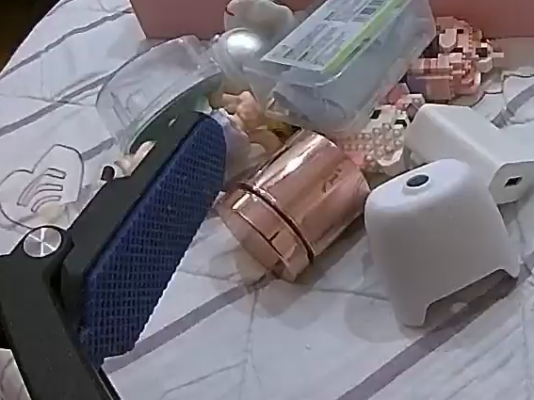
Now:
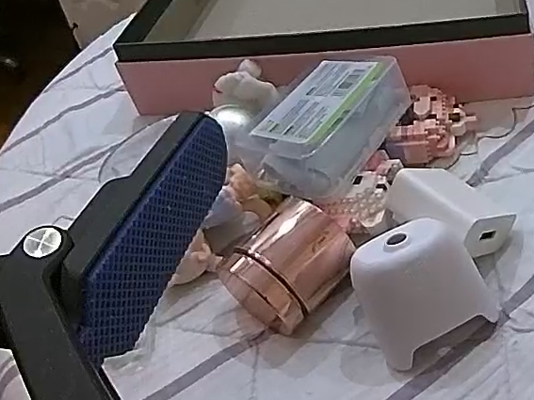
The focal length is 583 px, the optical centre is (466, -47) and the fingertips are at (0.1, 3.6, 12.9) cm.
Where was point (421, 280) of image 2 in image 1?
[438, 228]
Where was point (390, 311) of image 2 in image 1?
[403, 261]
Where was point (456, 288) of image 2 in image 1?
[476, 238]
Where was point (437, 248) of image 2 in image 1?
[459, 193]
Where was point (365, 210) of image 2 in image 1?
[382, 147]
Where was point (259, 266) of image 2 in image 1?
[264, 204]
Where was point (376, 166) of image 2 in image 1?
[395, 100]
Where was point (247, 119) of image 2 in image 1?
[259, 43]
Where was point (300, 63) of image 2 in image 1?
out of view
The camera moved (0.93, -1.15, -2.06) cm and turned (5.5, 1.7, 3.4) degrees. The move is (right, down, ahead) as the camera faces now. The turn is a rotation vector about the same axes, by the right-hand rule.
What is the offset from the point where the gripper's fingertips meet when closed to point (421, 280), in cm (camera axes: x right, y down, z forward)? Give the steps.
Same point in image 1: (438, 228)
Lens distortion: too large to triangulate
Depth ≈ 20.0 cm
Right of the camera ≈ -1.7 cm
Down from the camera ≈ 12.7 cm
From the fingertips = (right, down, depth) − fingertips = (-1.7, 12.7, 20.0) − (0.1, 3.6, 12.9) = (-1.8, 9.1, 7.1) cm
If I closed now, would that point be between the fingertips? no
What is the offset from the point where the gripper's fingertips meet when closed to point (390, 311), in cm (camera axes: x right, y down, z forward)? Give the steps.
Same point in image 1: (403, 261)
Lens distortion: too large to triangulate
Depth ≈ 19.6 cm
Right of the camera ≈ -3.0 cm
Down from the camera ≈ 14.0 cm
From the fingertips = (right, down, depth) − fingertips = (-3.0, 14.0, 19.6) − (0.1, 3.6, 12.9) = (-3.1, 10.4, 6.7) cm
If I closed now, would that point be between the fingertips? no
